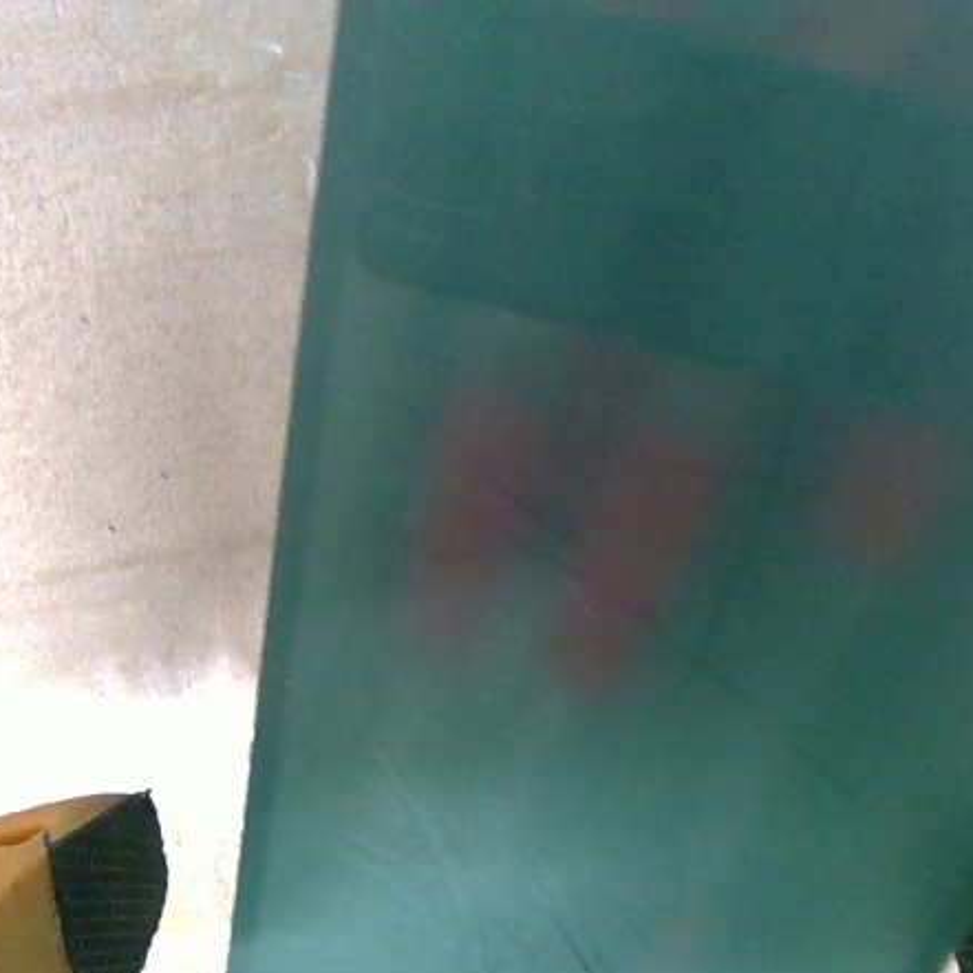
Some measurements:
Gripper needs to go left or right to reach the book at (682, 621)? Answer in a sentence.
Relative to the end effector, the book at (682, 621) falls on the right.

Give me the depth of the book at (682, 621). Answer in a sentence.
In this image, the depth of the book at (682, 621) is roughly 0.078 metres.

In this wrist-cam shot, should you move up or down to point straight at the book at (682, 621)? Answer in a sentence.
For the fingers to point right at the book at (682, 621), the wrist-cam view says move up.

